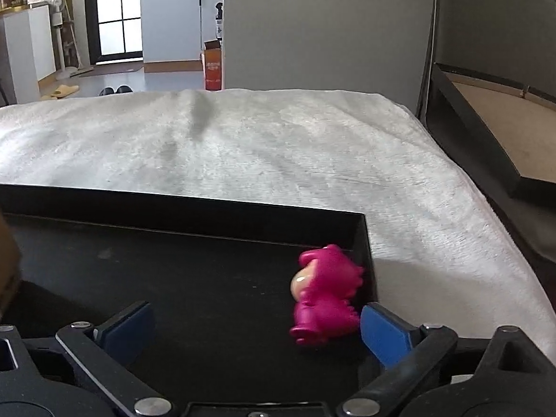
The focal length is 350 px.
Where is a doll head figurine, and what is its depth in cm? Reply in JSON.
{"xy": [328, 280], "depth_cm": 18.2}
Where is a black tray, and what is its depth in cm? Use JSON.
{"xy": [215, 268], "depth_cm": 22.7}
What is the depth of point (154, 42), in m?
2.296
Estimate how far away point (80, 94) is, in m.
2.047
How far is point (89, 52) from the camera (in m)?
2.644
